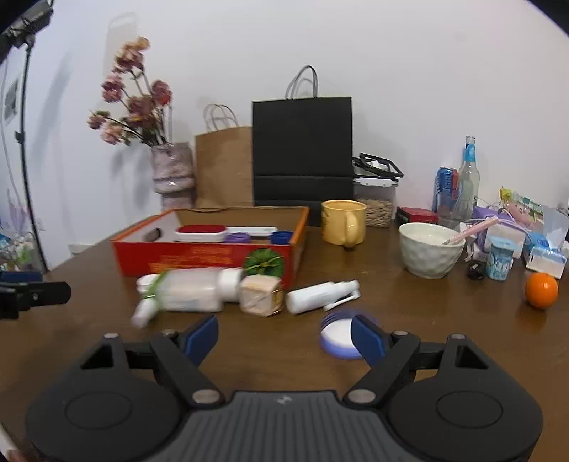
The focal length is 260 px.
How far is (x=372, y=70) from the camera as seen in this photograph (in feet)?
1.829

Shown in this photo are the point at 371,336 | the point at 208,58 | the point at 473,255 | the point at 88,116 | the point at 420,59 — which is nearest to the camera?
the point at 371,336

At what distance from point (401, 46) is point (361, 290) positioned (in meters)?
0.674

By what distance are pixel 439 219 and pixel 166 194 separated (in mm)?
757

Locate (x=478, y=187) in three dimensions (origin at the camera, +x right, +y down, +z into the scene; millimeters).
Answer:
(566, -201, 606)

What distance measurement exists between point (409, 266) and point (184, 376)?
40.8 centimetres

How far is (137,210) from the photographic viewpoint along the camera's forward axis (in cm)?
91.4

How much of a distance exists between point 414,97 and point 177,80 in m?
0.731

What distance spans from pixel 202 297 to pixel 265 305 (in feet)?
0.260

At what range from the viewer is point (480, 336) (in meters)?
0.249

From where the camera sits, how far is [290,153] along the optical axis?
1.990 feet

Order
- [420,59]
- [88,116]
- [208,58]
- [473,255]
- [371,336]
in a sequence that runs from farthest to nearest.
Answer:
[88,116] → [208,58] → [420,59] → [473,255] → [371,336]

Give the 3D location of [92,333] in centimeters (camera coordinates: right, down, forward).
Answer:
(-26.2, 10.4, 27.6)

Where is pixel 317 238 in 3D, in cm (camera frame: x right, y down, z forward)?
(6.8, -3.7, 56.9)

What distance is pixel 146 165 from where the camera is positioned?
0.825 meters

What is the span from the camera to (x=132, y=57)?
1.303 ft

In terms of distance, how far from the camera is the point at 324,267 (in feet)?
1.455

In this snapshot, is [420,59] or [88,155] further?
[88,155]

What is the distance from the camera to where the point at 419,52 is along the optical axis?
49.4cm

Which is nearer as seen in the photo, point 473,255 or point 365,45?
point 473,255

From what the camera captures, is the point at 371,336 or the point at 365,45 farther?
the point at 365,45

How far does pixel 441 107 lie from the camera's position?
1.803 ft

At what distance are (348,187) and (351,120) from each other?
0.162 m
